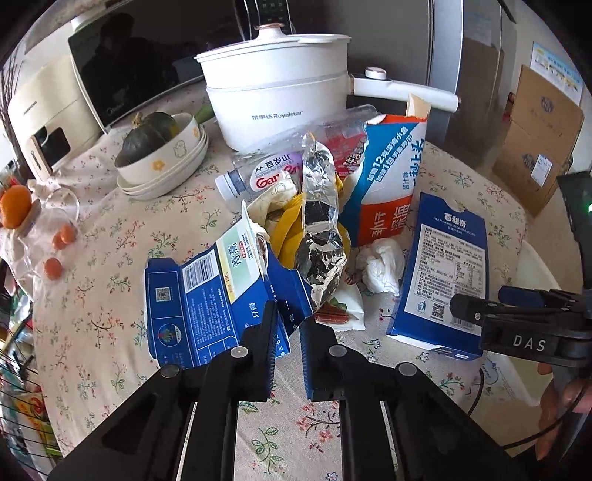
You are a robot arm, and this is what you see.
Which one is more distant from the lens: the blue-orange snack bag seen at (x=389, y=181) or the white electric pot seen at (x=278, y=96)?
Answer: the white electric pot
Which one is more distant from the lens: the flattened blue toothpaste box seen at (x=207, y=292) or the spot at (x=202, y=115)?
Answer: the spot at (x=202, y=115)
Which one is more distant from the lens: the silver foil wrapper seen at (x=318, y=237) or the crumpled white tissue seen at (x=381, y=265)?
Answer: the crumpled white tissue
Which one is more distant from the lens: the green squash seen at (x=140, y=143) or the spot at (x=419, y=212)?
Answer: the green squash seen at (x=140, y=143)
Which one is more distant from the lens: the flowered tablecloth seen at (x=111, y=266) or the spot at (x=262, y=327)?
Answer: the flowered tablecloth seen at (x=111, y=266)
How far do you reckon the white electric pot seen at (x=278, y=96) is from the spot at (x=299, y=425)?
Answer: 0.335 metres
